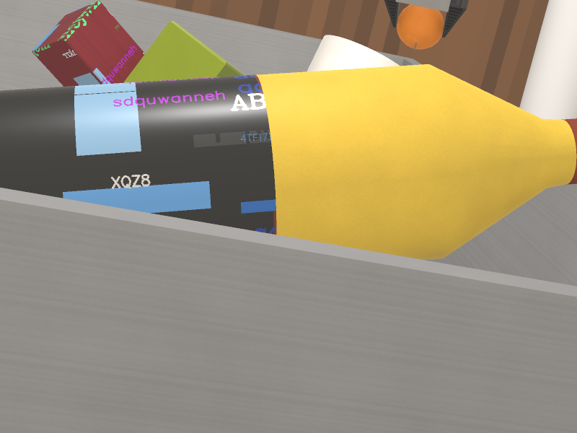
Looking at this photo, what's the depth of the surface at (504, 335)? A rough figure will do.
I'd estimate 14in.
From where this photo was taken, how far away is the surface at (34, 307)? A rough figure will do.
It's roughly 13in from the lens.
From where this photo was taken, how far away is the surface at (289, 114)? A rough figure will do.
Roughly 17in from the viewpoint.
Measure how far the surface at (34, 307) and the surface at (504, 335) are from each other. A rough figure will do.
I'd say 6in.
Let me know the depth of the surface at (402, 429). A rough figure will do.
That's 14in.
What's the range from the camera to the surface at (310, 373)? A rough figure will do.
Looks like 14in.
